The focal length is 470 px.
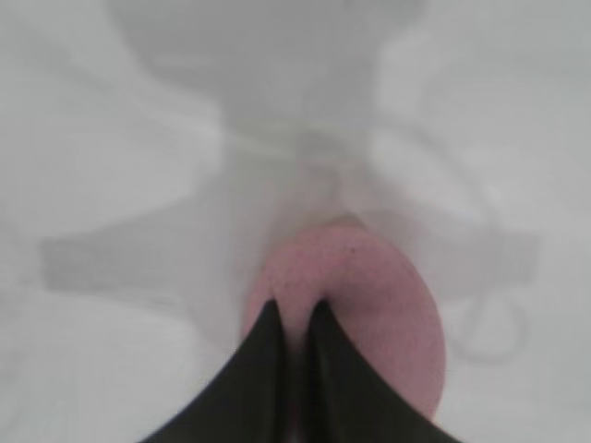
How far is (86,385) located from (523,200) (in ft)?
0.56

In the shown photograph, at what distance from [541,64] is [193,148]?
11.6 cm

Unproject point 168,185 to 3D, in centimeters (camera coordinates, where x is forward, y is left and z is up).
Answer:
(15.8, 4.3, 0.8)

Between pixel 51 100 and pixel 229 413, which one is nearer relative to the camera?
pixel 229 413

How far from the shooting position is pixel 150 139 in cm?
15.4

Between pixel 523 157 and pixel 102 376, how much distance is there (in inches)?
6.63

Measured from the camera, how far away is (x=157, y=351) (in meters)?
0.17

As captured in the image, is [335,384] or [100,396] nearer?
[335,384]

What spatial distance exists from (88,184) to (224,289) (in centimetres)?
5.8

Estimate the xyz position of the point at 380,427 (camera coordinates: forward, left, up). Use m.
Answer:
(0.068, -0.012, -0.031)

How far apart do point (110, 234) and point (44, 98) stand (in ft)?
0.16

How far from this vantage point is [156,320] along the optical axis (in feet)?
0.56

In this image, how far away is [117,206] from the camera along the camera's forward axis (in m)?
0.16

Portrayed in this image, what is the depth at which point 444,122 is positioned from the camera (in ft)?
0.51

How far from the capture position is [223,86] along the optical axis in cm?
15.0

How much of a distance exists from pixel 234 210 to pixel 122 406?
8.8cm

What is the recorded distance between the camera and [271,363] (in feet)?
0.29

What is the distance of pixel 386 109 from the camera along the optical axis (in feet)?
0.51

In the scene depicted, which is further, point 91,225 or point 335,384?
point 91,225

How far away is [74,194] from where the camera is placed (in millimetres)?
158

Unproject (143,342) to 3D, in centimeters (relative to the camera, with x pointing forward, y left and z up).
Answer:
(17.3, 5.6, -4.8)
